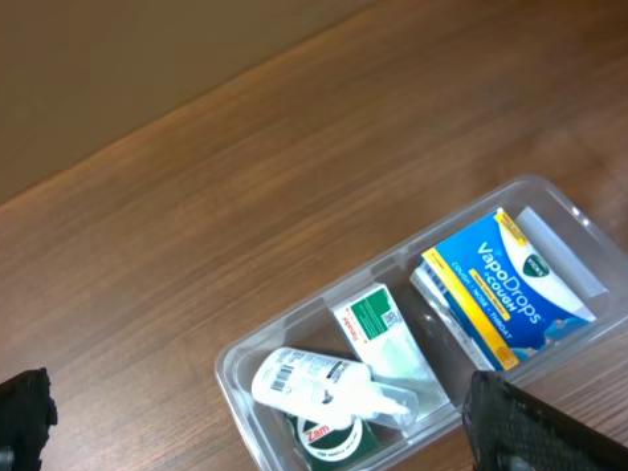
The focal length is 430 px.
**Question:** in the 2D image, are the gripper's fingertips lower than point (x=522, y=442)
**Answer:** No.

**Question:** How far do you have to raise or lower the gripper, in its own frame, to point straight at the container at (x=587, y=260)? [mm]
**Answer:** The gripper should go 91 mm down.

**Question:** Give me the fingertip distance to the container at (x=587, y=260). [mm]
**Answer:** Looks like 356 mm.

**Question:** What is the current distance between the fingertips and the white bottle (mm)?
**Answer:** 272 mm from the fingertips.

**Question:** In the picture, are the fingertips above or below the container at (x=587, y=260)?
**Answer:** The fingertips appear below the container at (x=587, y=260) in the picture.

